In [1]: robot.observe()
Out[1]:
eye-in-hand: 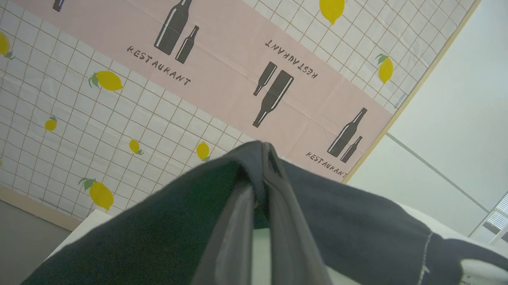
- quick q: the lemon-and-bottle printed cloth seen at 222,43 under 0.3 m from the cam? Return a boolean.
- false
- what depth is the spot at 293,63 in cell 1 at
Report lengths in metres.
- 0.577 m
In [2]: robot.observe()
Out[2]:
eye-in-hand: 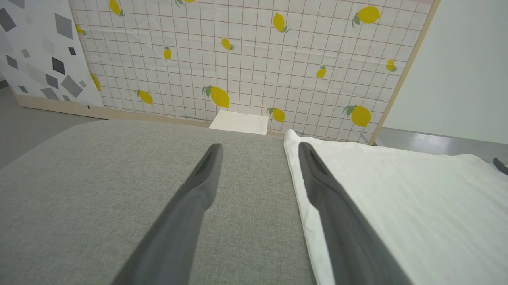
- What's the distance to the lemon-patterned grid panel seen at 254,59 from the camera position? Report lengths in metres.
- 0.741 m
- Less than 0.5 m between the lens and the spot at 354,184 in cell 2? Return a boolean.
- true
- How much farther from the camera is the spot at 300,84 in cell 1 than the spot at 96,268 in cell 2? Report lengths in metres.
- 0.442 m
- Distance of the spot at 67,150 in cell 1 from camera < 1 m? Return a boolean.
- true
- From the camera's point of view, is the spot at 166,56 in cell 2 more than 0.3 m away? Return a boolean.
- true
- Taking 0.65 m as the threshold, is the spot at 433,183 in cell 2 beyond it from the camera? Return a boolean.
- false
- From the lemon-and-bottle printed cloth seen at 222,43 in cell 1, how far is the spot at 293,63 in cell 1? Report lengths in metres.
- 0.212 m
